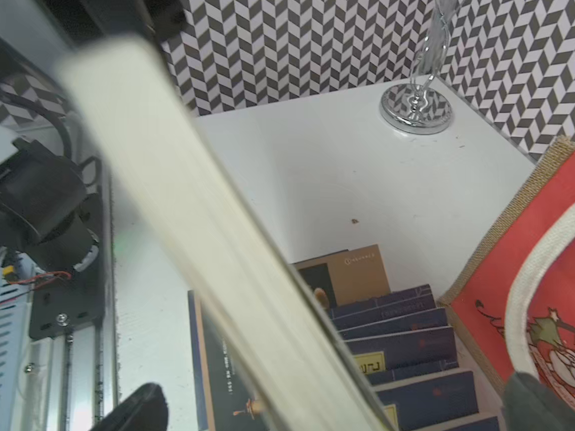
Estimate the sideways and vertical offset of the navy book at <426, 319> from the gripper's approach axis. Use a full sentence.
To line the gripper up with the navy book at <426, 319> in its own frame, it should move 124mm to the right and 163mm down.
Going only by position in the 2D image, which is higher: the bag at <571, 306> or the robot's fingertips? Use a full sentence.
The bag at <571, 306> is higher in the 2D image.
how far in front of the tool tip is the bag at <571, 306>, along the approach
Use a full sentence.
The remaining forward travel before the fingers are even with the bag at <571, 306> is 136mm.
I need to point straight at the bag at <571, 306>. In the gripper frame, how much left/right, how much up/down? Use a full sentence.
The alignment correction needed for the bag at <571, 306> in the gripper frame is 202mm to the right and 92mm down.
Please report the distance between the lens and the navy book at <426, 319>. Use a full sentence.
The navy book at <426, 319> lies at roughly 342mm from the camera.
